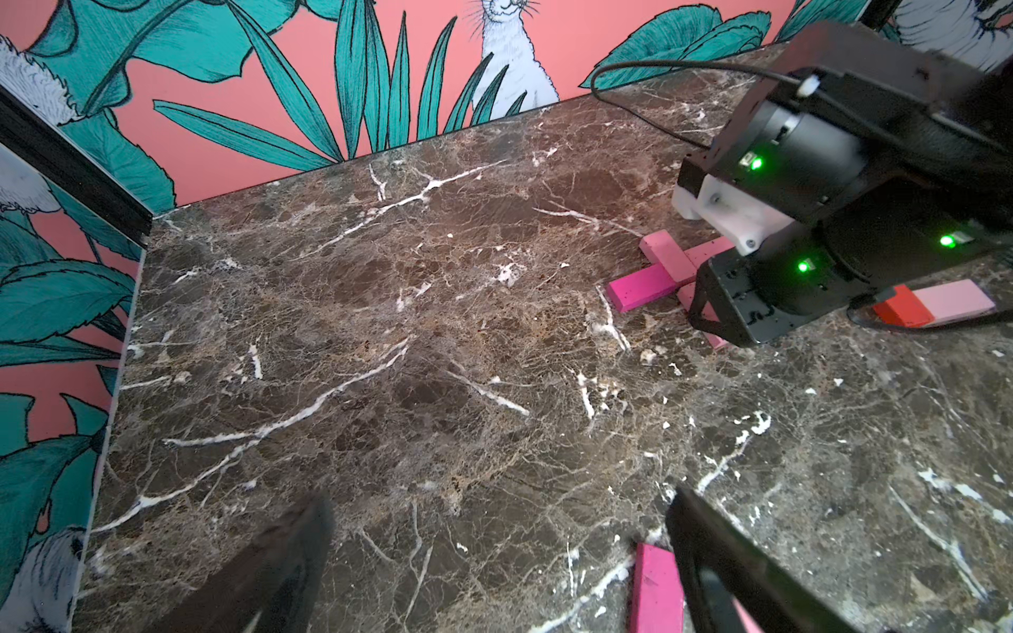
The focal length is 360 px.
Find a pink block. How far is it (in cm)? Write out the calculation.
Position in the image: (649, 284)
Endpoints: (611, 299), (669, 276)
Size in the image = √((669 - 611)² + (299 - 276)²) = 62 px
Real size ≈ 6.4 cm
Depth = focal length · real size / size in the image = 360 · 6.4 / 62 = 37.2 cm
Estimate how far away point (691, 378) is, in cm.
32.1
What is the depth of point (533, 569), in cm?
25.9
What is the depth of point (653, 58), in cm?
56.2
